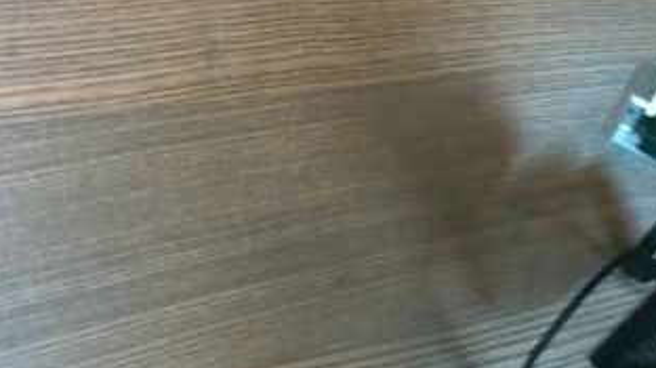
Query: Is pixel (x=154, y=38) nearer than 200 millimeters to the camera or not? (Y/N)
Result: N
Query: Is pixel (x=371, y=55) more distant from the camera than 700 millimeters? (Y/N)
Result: N
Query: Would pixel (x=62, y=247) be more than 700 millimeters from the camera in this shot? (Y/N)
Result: N
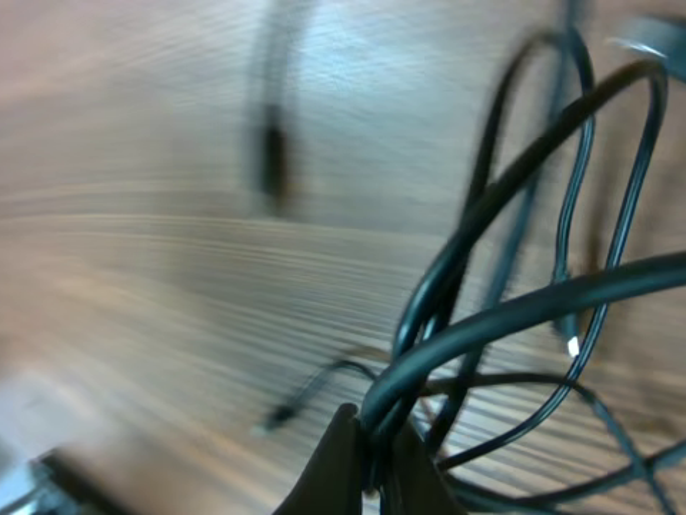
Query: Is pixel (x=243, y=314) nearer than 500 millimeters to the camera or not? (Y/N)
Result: Y
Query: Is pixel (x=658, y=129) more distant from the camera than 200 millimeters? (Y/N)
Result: N
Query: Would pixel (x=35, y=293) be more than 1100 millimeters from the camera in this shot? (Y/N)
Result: N
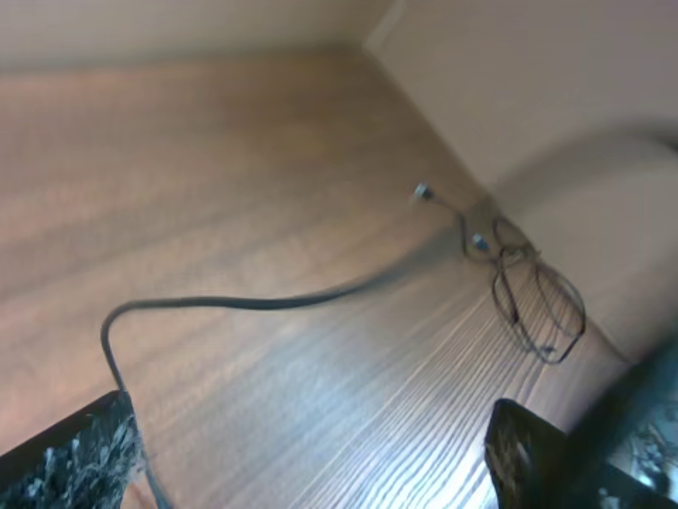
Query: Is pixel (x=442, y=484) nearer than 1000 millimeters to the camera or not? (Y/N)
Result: Y
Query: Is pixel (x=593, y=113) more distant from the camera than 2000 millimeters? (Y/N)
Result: N
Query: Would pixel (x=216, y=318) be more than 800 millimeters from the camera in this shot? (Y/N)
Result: N
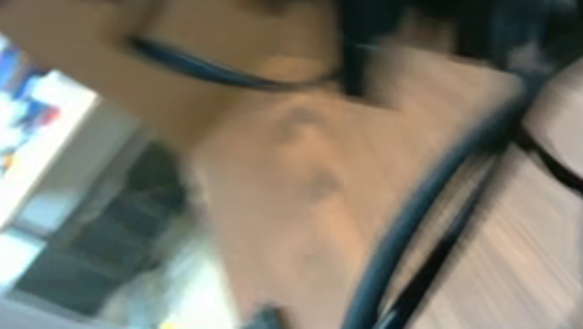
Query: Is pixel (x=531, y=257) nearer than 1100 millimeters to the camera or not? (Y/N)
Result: Y
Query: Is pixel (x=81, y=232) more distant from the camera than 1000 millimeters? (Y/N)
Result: Y
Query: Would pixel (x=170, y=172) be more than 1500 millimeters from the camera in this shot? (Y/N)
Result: Y
